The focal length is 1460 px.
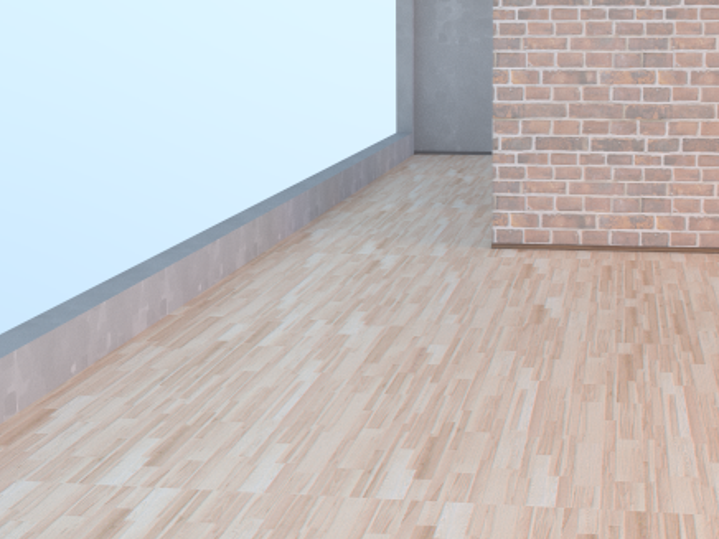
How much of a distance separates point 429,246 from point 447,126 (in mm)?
3668

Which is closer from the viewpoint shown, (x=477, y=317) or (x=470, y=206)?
(x=477, y=317)

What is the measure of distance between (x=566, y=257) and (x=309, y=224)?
1.27 m

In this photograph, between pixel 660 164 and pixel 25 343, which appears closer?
pixel 25 343

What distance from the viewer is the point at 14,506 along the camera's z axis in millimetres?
2611

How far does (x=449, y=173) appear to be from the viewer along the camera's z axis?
792 cm

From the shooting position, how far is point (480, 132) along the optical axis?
8.98 m

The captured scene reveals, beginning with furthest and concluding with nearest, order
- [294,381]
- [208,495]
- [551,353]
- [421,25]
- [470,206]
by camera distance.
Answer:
[421,25] → [470,206] → [551,353] → [294,381] → [208,495]

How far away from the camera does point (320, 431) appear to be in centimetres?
306

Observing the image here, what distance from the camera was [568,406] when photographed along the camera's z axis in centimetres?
323

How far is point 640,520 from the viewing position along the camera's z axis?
2.51 m

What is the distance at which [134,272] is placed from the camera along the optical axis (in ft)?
13.5

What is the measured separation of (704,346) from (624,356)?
9.8 inches

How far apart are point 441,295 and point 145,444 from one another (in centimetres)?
168

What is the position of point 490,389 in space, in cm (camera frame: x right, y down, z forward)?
(30, 27, 337)

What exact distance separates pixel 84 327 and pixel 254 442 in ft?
2.59

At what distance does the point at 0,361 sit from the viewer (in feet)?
10.2

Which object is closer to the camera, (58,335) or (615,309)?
(58,335)

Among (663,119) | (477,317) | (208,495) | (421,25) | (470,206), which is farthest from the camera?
(421,25)

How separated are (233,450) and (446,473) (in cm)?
44

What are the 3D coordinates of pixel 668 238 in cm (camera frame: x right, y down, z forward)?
(112, -11, 527)

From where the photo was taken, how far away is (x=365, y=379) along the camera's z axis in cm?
347

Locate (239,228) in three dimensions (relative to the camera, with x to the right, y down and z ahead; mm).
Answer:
(-406, -142, 4993)
